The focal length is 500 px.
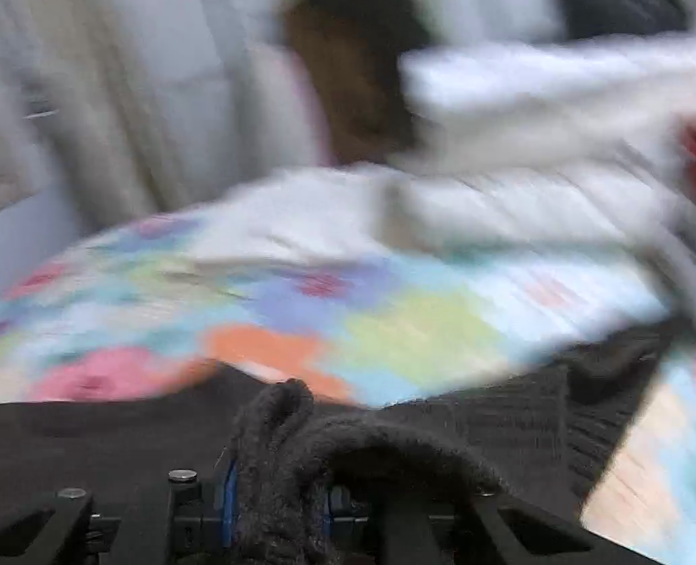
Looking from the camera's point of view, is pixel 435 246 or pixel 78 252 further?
pixel 78 252

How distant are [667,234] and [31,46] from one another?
4.890 feet

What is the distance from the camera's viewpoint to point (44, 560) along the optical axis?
0.052m

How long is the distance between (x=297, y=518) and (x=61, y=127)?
1466 millimetres

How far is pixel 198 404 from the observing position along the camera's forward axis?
303 mm

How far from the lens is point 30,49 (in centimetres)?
110.5

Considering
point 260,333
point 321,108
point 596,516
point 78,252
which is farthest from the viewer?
point 321,108

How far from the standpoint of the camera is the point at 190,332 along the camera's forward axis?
459 mm

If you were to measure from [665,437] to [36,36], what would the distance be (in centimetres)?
154.0

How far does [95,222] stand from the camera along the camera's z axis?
1.433m

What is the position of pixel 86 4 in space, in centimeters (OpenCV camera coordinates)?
(-74.9, -89.1, 122.5)

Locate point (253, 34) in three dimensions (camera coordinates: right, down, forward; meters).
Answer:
(-0.192, -0.571, 1.036)

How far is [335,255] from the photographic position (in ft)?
1.657

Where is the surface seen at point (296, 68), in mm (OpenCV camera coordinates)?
(-101, -488, 1068)

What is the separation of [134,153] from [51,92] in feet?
1.041

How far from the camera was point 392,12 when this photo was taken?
96.0 centimetres

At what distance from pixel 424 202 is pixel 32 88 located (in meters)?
1.294

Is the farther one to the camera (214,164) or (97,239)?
(214,164)

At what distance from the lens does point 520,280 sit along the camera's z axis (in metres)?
0.415

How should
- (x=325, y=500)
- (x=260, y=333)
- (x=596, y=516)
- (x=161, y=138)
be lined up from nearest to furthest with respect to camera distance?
(x=325, y=500)
(x=596, y=516)
(x=260, y=333)
(x=161, y=138)

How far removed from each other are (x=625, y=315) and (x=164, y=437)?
334 mm

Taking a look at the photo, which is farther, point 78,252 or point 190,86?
point 190,86

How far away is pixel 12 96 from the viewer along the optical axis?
1.214 meters
